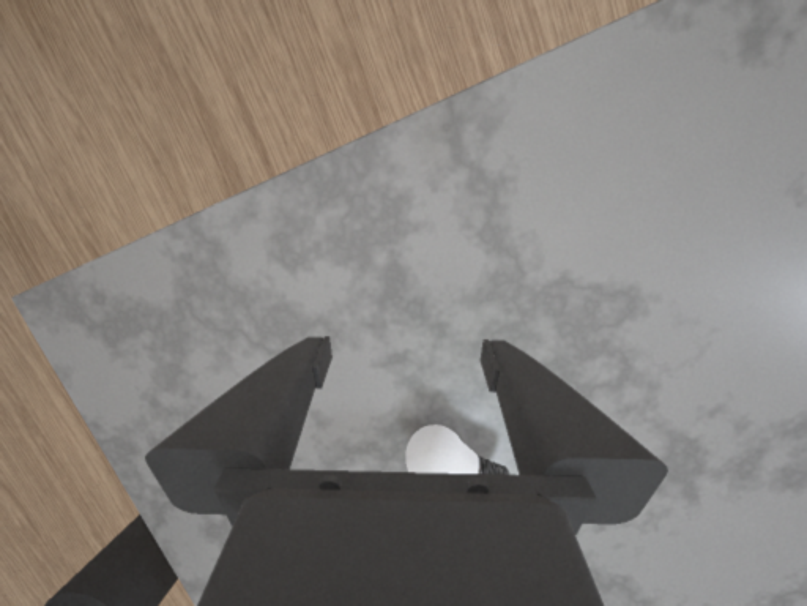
Measured at the fingertips, my distance to the bulb is 12.2cm.
The end effector points straight at the spot at pixel (686, 79) after shifting 17.6cm right and 11.1cm up.
The gap between the jaw tips and the spot at pixel (216, 324) is about 19.4cm.
The hand-frame displacement from the fingertips to the spot at pixel (418, 133) is 0.7cm right, 8.1cm up and 13.7cm forward.
Counting only the direction the gripper points, the spot at pixel (686, 79) is ahead of the jaw tips by 13.6cm.
